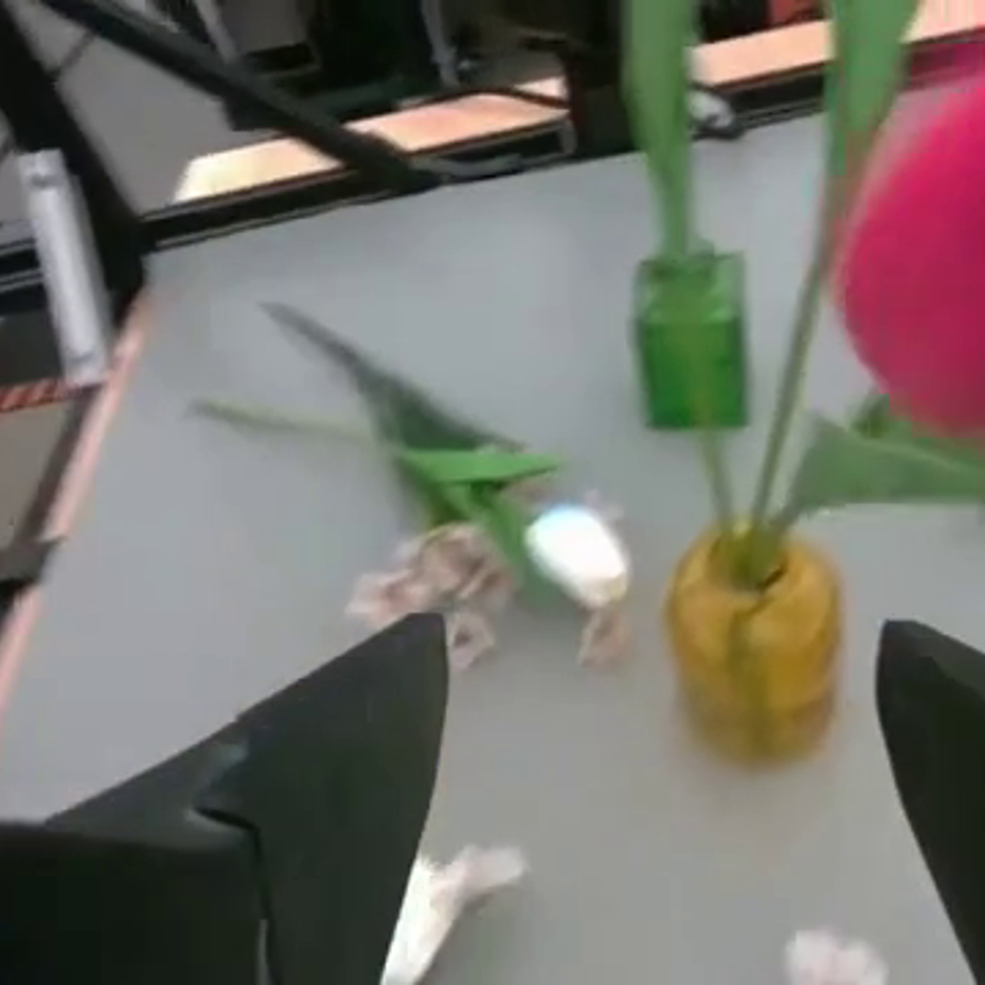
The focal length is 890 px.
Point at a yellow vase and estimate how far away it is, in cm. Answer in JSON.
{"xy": [751, 638], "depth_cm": 27.3}
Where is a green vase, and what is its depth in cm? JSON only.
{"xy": [688, 332], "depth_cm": 40.8}
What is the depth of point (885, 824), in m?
0.311
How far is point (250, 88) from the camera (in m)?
0.566
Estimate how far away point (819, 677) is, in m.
0.284
